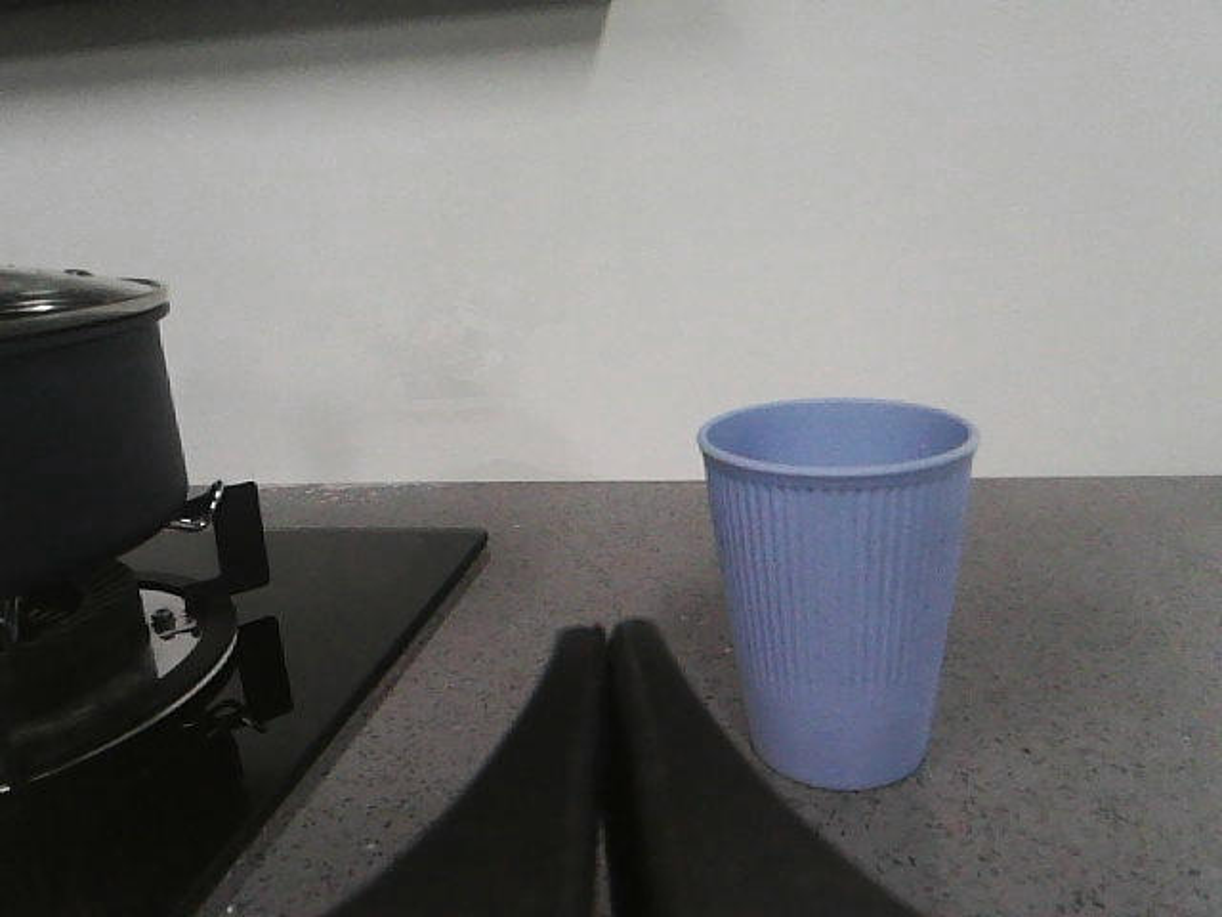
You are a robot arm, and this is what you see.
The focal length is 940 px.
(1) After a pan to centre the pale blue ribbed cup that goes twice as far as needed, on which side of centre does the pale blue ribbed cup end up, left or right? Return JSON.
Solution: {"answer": "left"}
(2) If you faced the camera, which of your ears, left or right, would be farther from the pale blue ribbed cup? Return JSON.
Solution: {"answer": "right"}
